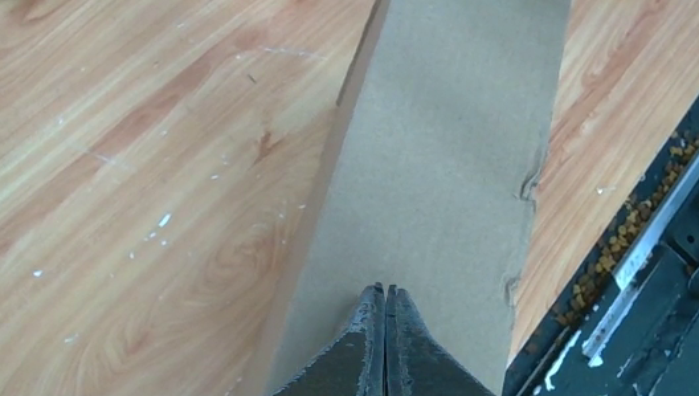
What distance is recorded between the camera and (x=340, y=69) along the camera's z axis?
0.389 metres

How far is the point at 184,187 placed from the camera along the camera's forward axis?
0.345 metres

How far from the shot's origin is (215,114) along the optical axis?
0.363 metres

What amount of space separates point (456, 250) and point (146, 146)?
24.5cm

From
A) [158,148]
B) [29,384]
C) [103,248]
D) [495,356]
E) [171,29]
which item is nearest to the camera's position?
[495,356]

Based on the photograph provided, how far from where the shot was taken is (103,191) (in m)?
0.336

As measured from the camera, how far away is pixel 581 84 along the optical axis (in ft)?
1.382

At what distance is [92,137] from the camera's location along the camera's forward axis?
0.345 metres

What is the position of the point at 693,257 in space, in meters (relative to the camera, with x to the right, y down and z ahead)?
(0.244, 0.042, 0.385)

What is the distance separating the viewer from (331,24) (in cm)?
39.8

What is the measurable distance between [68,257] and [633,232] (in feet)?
1.215

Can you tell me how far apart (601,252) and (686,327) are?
75 mm

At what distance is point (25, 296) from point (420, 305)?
24.9cm

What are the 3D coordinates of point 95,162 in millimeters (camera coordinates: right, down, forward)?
(-145, -20, 340)

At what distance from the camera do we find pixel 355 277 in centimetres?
15.2

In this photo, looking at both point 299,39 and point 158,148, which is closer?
point 158,148

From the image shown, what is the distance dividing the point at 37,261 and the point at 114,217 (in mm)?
45

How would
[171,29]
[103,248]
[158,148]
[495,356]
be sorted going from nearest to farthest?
[495,356], [103,248], [158,148], [171,29]

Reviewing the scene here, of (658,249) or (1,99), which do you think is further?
(658,249)

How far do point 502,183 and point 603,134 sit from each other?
0.929 ft

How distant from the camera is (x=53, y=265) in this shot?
319 millimetres

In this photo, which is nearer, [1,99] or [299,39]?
[1,99]

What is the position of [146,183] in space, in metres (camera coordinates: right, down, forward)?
(-0.117, -0.008, 0.342)
